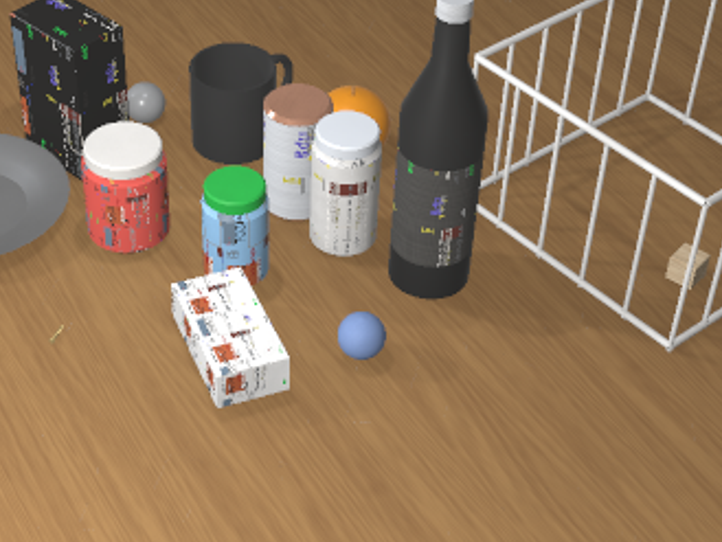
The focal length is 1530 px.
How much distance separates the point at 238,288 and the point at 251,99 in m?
0.238

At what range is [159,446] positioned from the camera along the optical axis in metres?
1.272

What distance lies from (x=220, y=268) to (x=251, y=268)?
0.092ft

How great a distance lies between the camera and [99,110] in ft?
4.876

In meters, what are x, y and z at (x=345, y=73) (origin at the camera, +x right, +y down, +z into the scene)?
(-0.018, -0.217, 1.687)

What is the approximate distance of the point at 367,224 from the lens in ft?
4.720

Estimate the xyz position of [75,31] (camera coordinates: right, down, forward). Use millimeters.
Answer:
(-271, -227, 1442)

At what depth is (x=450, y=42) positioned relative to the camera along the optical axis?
4.138ft

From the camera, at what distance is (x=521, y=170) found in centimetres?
157.1

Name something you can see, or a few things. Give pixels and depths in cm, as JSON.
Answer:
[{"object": "jar", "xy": [235, 222], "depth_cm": 135.8}, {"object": "mug", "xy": [231, 113], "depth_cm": 151.5}]

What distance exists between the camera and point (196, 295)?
4.438 feet

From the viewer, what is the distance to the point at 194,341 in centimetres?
132.9

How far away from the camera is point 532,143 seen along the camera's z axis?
5.266ft
